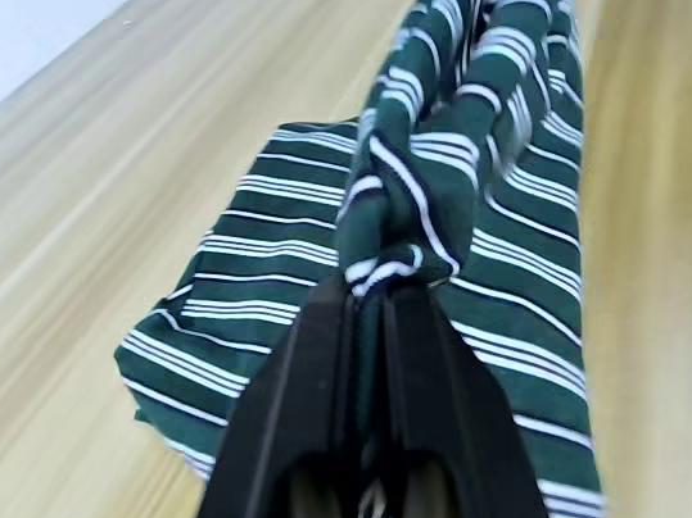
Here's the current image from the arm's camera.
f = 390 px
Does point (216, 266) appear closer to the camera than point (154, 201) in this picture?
Yes
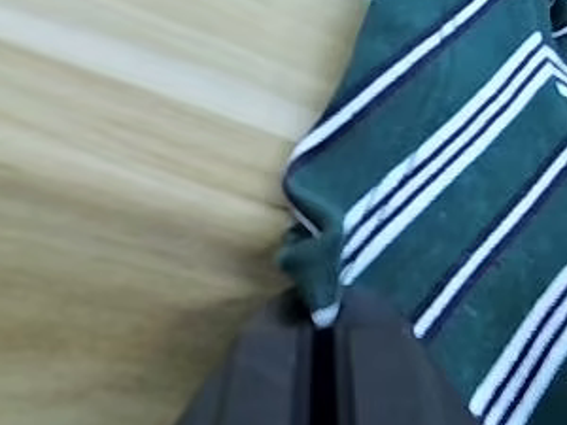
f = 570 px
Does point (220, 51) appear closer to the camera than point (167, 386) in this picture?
No
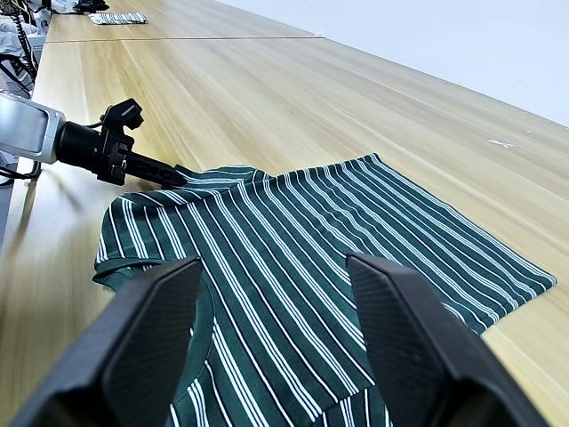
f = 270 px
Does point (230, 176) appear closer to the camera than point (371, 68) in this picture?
Yes
